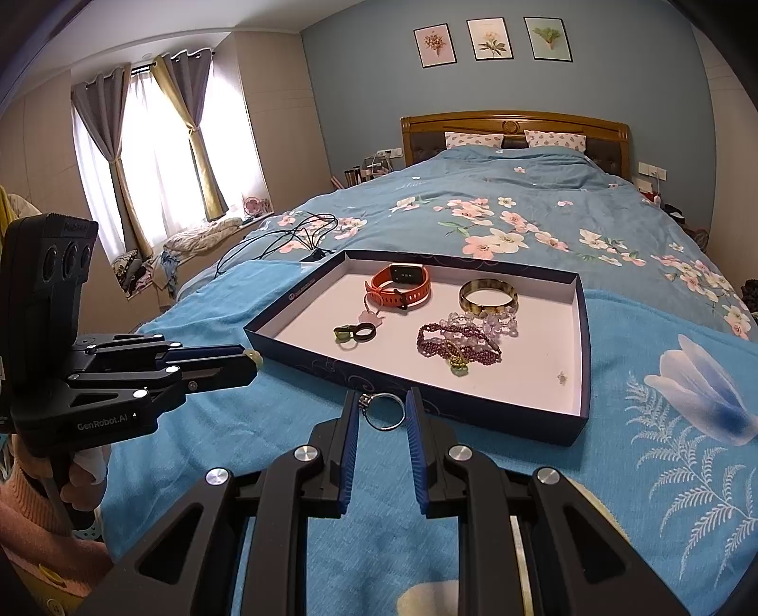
* **the orange watch real width (cm):** 7.0
* **the orange watch camera depth (cm):** 33.6
